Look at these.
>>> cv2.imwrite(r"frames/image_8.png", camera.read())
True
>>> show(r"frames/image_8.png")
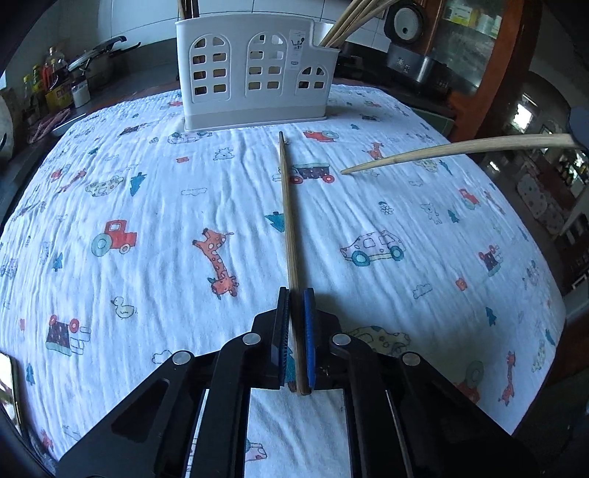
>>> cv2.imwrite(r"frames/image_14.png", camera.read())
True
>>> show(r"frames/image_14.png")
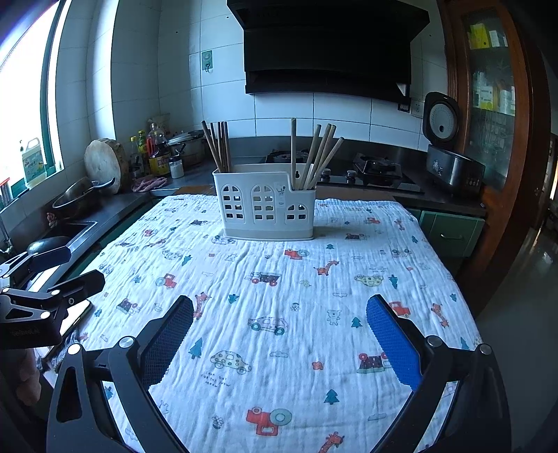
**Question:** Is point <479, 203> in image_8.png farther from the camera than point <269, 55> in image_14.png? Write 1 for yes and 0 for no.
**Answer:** 0

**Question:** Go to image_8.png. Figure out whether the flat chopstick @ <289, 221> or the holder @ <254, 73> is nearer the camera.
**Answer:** flat chopstick

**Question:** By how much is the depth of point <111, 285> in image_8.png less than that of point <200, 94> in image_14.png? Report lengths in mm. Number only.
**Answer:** 911

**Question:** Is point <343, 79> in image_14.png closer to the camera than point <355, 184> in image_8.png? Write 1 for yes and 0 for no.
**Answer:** 0

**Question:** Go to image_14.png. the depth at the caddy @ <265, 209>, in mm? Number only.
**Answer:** 402

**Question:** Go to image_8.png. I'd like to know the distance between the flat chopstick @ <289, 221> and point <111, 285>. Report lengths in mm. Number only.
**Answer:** 133

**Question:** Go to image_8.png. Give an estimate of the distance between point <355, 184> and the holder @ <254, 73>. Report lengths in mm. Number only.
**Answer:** 165

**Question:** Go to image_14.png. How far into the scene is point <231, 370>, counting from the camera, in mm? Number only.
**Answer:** 210

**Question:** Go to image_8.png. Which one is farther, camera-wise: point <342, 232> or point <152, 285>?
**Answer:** point <342, 232>

